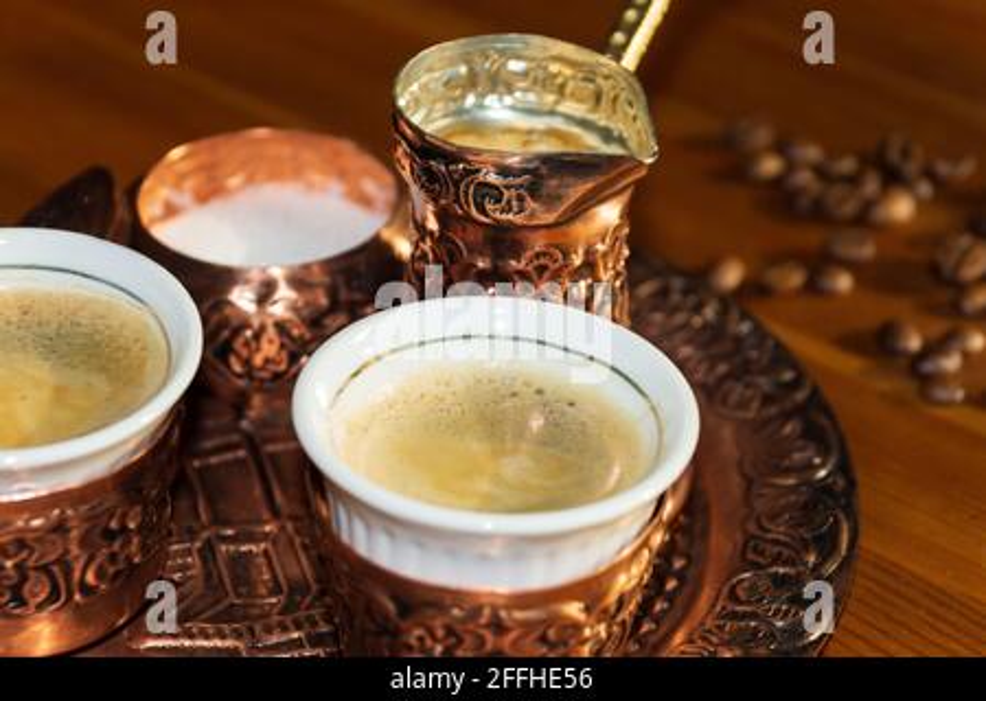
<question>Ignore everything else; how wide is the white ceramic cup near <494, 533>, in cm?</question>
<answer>Around 6.4 cm</answer>
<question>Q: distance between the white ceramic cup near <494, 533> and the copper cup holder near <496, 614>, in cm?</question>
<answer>Around 2.0 cm</answer>
